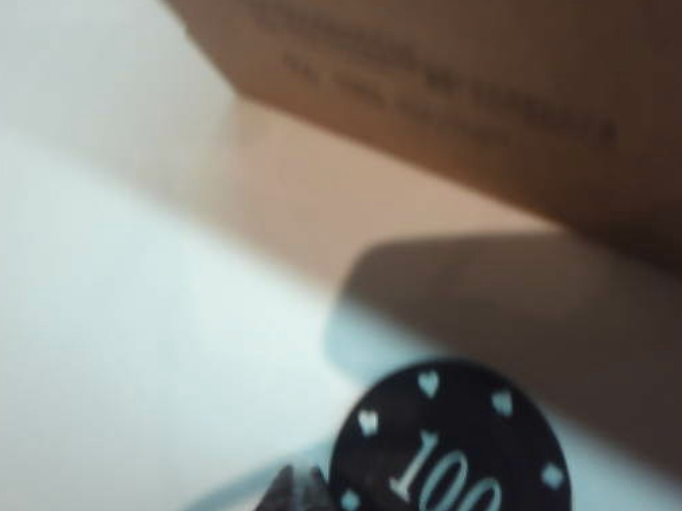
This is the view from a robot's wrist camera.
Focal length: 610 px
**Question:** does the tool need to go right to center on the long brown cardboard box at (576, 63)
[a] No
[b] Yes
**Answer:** b

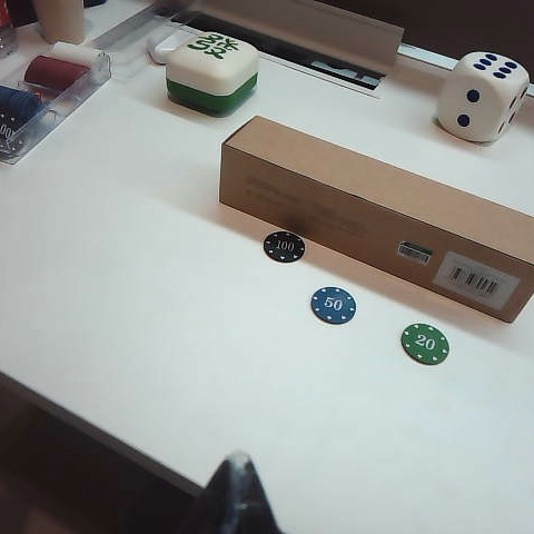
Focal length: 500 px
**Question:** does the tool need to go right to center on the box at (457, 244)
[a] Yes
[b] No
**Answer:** a

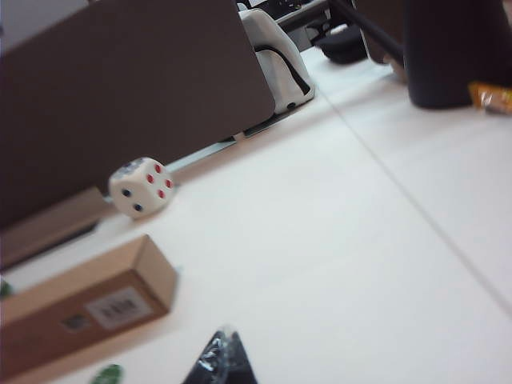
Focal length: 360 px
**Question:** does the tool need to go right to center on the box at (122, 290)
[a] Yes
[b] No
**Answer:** b

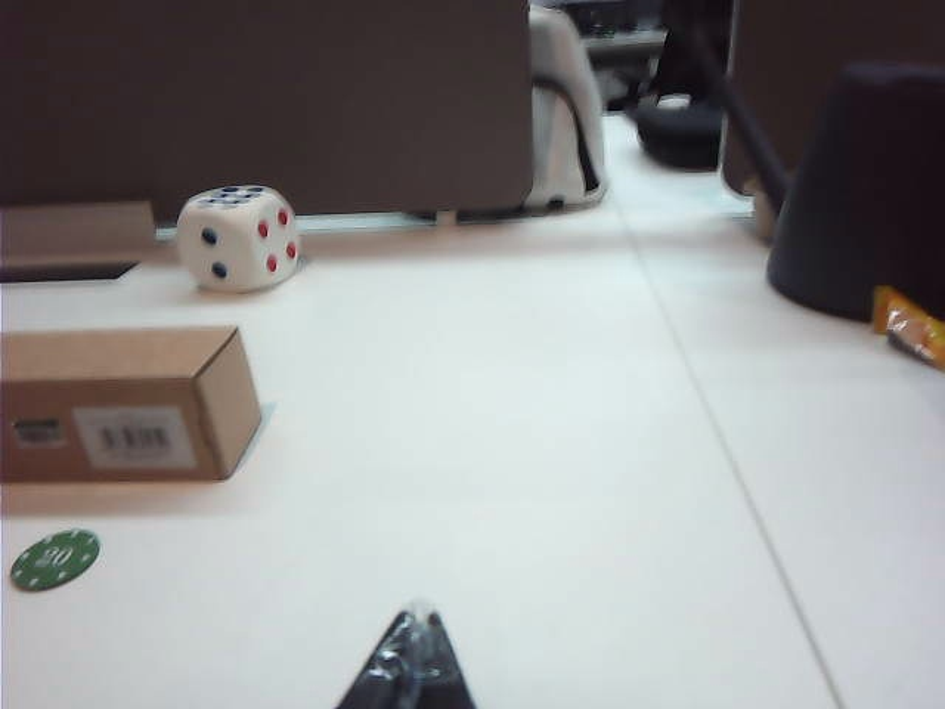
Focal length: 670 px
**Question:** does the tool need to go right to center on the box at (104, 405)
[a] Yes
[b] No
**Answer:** b

